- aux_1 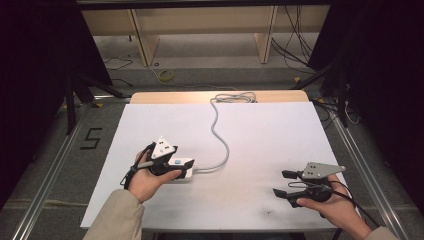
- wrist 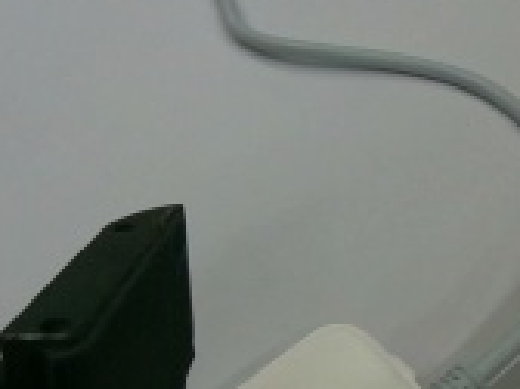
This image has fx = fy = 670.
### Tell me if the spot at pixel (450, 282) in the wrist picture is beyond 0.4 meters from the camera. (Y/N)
N.

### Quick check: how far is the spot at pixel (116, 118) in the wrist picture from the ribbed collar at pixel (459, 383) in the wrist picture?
0.178 meters.

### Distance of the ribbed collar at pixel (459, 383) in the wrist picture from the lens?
0.176 meters.

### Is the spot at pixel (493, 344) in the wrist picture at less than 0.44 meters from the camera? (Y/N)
Y.

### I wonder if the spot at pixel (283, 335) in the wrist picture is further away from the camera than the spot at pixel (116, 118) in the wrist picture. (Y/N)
N.

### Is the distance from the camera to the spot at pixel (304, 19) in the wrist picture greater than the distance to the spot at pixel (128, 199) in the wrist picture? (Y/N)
Y.

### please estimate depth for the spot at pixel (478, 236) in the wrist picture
0.230 meters.

